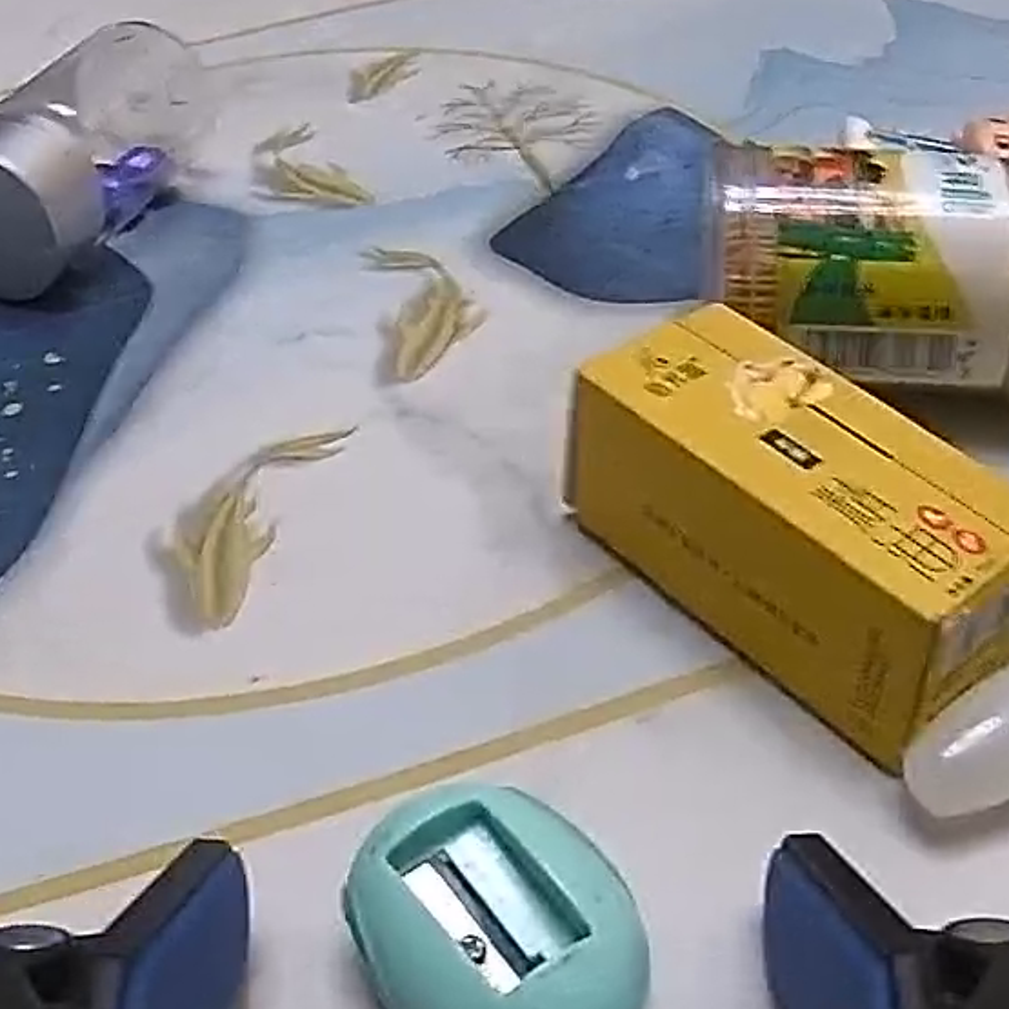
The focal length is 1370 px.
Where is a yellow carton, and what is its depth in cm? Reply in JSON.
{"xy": [839, 542], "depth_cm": 17.6}
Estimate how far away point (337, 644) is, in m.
0.211
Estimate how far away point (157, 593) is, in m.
0.222
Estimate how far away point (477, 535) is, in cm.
22.8
